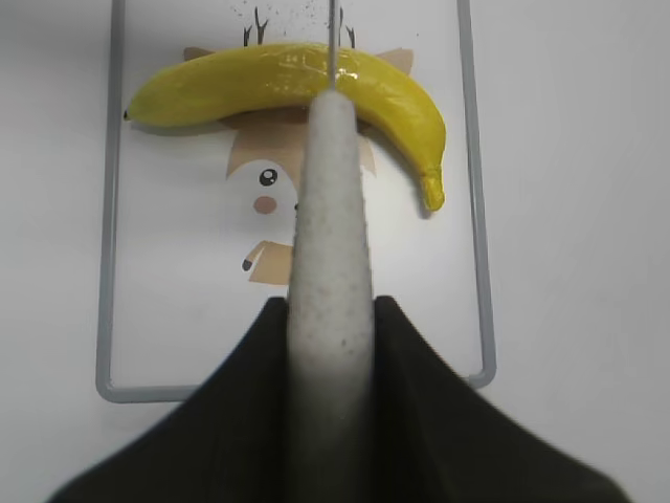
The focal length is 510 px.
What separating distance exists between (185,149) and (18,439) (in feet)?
0.601

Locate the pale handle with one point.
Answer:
(334, 262)

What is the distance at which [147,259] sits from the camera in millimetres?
294

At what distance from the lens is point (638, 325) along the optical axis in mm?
301

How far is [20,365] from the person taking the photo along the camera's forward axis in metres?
0.286

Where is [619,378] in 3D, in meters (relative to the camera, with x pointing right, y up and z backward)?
(0.162, -0.084, -0.297)

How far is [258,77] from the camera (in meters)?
0.277

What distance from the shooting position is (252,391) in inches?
3.18

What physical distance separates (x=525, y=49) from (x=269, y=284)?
0.703 ft

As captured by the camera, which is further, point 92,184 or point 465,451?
point 92,184

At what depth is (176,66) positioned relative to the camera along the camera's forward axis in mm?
285

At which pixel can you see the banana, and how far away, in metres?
[284,78], 0.277 metres

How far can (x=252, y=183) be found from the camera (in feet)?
0.990

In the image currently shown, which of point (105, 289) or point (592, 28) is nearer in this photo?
point (105, 289)

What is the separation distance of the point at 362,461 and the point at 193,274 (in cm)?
22.3

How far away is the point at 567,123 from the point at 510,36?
0.214ft

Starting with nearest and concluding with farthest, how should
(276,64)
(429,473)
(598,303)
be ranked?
1. (429,473)
2. (276,64)
3. (598,303)

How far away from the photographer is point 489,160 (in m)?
0.311

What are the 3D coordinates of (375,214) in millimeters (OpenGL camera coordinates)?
(22, 11, -302)
